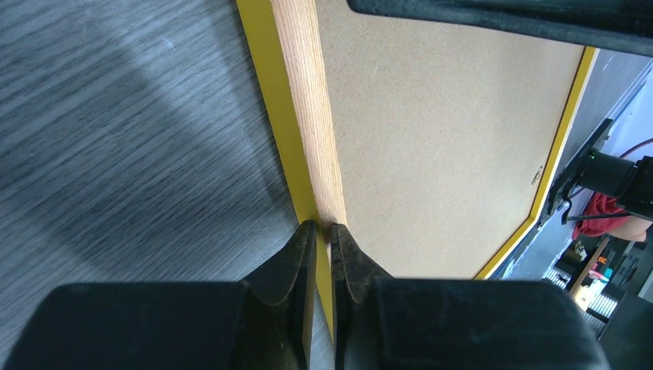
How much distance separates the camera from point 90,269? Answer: ~0.105 meters.
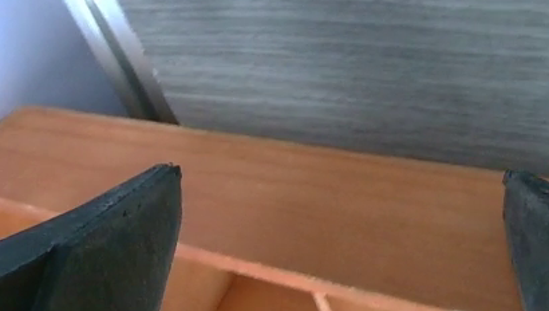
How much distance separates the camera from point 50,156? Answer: ~0.237 meters.
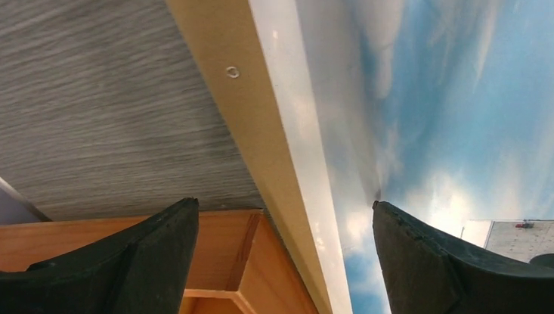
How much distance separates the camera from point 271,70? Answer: ~0.121 meters.
